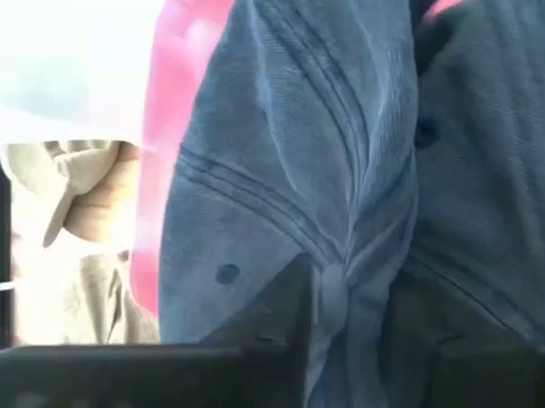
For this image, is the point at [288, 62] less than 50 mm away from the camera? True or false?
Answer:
false
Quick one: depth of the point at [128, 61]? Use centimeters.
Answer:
23.3 cm
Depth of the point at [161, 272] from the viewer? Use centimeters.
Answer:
15.3 cm
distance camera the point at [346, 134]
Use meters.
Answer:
0.100 m
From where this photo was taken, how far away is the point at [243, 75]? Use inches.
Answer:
5.5 in
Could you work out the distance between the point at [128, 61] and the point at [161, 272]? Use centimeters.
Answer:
14.7 cm
